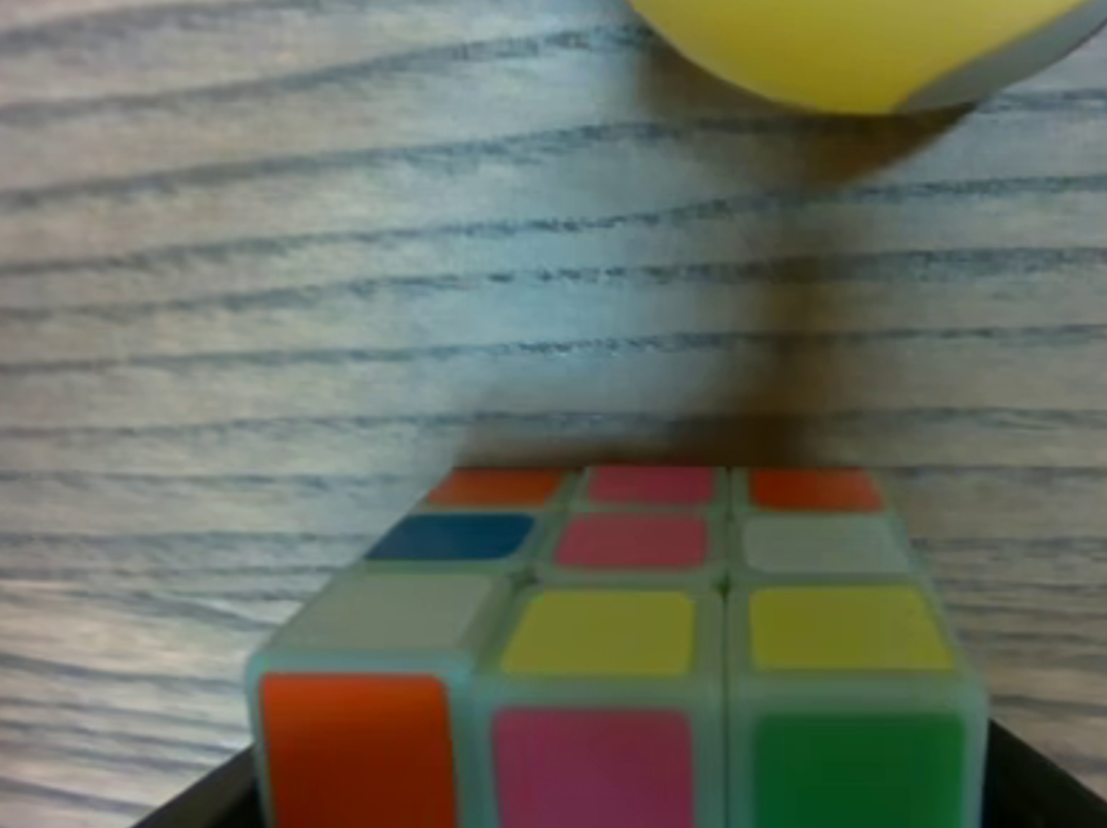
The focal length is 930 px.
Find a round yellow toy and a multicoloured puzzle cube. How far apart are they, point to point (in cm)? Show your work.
Round yellow toy: at (846, 15), depth ~ 6.6 cm
Multicoloured puzzle cube: at (618, 707), depth ~ 6.8 cm
Gap across the image ~ 5.3 cm
Depth gap = 6.8 - 6.6 = 0.2 cm
Distance = sqrt(gap across the image**2 + depth gap**2) = sqrt(5.3**2 + 0.2**2) = 5.3 cm
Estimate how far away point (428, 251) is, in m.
0.118
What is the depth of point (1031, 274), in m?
0.112
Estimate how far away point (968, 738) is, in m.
0.067
